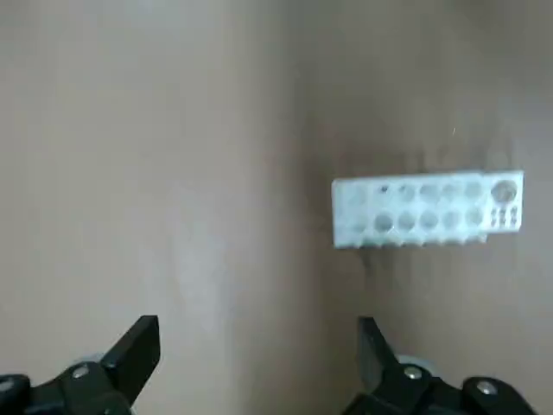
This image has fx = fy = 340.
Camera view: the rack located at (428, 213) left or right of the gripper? That's right.
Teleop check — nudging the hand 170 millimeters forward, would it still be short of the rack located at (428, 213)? Yes.
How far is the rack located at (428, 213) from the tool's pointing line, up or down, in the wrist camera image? Shift 17 millimeters up to line up.
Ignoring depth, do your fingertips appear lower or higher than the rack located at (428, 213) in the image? The fingertips are lower in the image.
